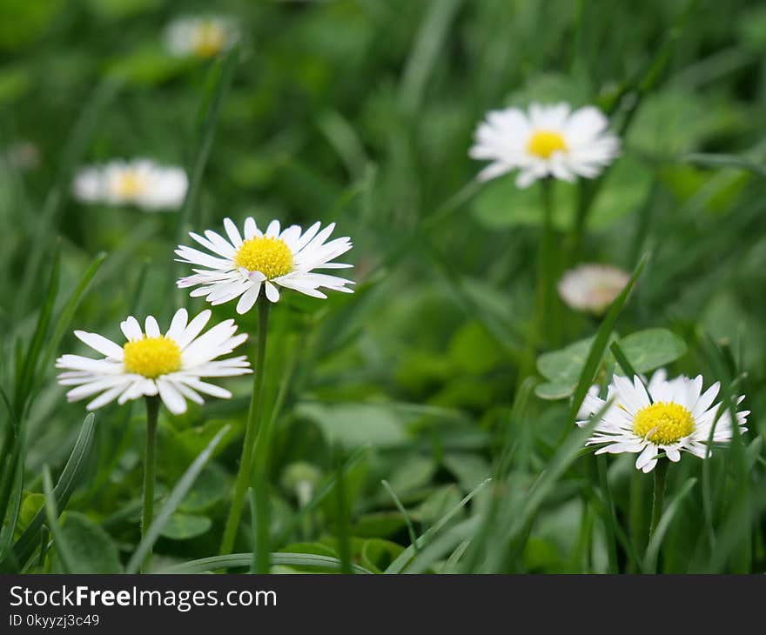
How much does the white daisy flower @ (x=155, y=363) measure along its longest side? 2.4 centimeters.
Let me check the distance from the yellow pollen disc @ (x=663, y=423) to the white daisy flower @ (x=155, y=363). 6.7 centimeters.
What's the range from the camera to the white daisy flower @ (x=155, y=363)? 18.1 centimeters.
